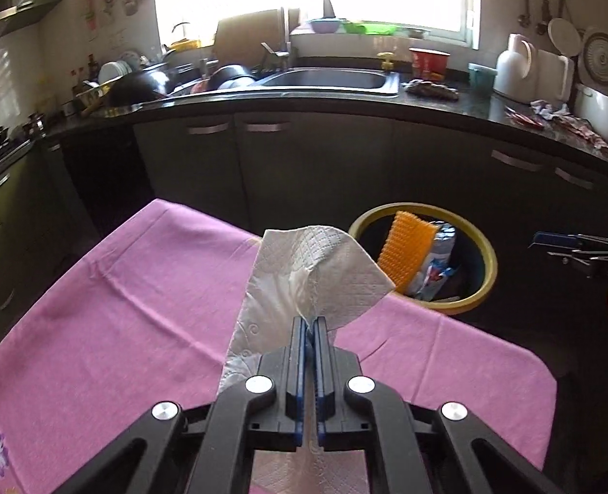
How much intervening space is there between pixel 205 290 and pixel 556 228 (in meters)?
0.855

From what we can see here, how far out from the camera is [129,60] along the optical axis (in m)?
1.131

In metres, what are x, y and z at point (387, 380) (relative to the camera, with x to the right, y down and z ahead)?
(0.071, 0.112, 0.226)

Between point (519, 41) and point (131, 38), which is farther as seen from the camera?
point (131, 38)

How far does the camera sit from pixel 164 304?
0.298m

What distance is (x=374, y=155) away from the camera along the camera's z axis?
26.26 inches

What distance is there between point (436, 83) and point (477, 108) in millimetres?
280

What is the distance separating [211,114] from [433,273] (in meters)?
0.667

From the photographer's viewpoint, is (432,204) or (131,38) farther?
(131,38)

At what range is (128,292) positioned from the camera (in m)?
0.310

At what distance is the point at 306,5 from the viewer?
3.017 feet

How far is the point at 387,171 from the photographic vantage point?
2.246ft

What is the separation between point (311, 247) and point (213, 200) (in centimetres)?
85.8

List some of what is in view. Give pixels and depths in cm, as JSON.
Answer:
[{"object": "orange foam sleeve", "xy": [405, 251], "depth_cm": 40.4}, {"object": "yellow-rimmed trash bin", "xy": [487, 265], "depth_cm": 38.6}, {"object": "pink tablecloth", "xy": [116, 323], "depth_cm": 27.7}, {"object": "white paper towel", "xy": [311, 274], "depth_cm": 12.3}, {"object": "dark kitchen counter", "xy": [457, 107], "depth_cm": 56.8}, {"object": "sink", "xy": [330, 79], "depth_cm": 92.5}]

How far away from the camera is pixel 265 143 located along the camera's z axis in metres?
0.733

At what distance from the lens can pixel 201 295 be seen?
1.007 ft

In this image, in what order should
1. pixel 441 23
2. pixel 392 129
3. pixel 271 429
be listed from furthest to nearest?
1. pixel 441 23
2. pixel 392 129
3. pixel 271 429

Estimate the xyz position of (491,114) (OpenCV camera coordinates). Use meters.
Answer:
(0.444, -0.319, 0.556)
